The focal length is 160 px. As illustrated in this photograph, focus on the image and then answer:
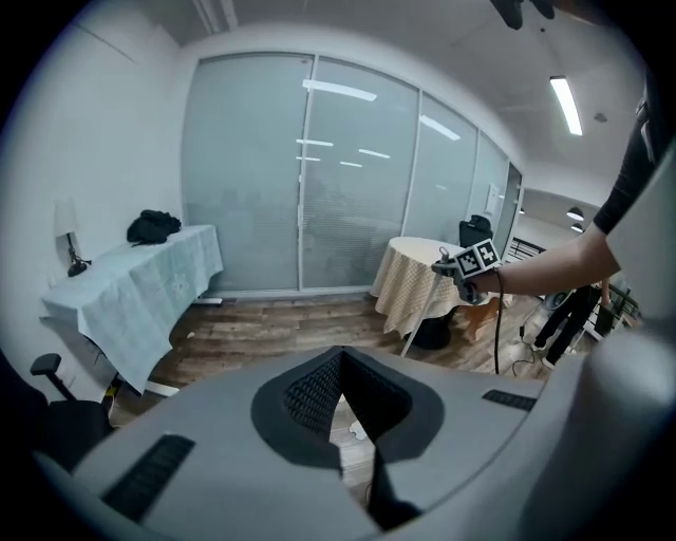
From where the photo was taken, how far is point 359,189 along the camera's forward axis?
1.379 metres

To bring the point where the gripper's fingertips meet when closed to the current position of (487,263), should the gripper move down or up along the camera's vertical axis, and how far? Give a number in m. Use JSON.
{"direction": "up", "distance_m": 0.065}

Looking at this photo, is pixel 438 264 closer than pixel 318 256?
Yes

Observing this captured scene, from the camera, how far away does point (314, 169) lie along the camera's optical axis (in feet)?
3.966

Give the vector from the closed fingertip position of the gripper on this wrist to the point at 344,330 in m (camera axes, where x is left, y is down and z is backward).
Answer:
(-0.034, 0.465, -1.185)

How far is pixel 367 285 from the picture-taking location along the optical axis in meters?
1.872

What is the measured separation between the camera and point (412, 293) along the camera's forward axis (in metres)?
0.891

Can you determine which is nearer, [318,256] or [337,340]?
[337,340]

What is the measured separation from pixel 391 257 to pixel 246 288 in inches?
55.34

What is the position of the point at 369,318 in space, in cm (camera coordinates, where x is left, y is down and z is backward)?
(-27.6, 47.0, -145.6)

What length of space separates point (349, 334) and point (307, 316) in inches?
16.06

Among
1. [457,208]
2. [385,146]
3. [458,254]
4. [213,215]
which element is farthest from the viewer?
[457,208]

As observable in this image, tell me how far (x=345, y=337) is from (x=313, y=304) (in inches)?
19.90

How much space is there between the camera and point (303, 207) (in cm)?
132.5

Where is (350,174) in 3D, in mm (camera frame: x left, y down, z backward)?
(-91, -836, -1299)

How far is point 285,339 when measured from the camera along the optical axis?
3.710ft

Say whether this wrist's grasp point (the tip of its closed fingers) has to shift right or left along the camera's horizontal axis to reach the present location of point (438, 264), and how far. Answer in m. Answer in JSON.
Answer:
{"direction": "right", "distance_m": 0.291}

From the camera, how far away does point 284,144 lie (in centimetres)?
105.9

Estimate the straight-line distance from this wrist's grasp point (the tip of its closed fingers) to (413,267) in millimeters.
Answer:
863

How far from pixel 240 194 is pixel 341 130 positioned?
3.326 feet

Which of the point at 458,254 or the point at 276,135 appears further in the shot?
the point at 276,135

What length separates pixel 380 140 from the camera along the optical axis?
3.988ft

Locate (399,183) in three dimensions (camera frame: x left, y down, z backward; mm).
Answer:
(-602, -862, -1442)

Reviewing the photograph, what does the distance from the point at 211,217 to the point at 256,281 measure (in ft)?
2.400

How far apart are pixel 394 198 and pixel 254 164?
4.342 ft

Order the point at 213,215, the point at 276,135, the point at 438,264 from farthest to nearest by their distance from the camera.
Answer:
the point at 213,215 → the point at 276,135 → the point at 438,264

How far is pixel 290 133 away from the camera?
40.67 inches
